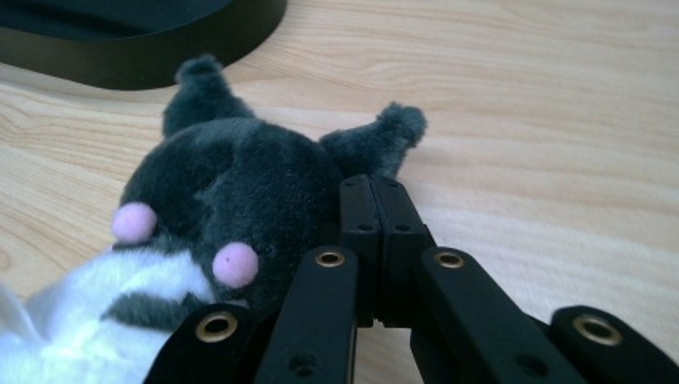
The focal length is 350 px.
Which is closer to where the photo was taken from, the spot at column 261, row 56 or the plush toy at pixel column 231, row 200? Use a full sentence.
Of the spot at column 261, row 56 and the plush toy at pixel column 231, row 200, nearest the camera position is the plush toy at pixel column 231, row 200.
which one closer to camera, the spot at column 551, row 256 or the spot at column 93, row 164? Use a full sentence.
When the spot at column 551, row 256 and the spot at column 93, row 164 are compared by distance to the camera, the closer is the spot at column 551, row 256.
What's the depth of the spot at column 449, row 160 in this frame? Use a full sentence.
The spot at column 449, row 160 has a depth from the camera of 14.8 cm.
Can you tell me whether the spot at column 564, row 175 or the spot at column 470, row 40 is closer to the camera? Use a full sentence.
When the spot at column 564, row 175 and the spot at column 470, row 40 are compared by distance to the camera, the closer is the spot at column 564, row 175.
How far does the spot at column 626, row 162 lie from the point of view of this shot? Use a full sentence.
Looking through the camera, the spot at column 626, row 162 is about 14.3 cm away.
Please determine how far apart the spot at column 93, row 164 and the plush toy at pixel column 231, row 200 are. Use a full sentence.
The distance of the spot at column 93, row 164 from the plush toy at pixel column 231, row 200 is about 10.5 cm.
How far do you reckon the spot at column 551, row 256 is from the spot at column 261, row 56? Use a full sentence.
Measured point to point, the spot at column 551, row 256 and the spot at column 261, row 56 are 17.1 cm apart.
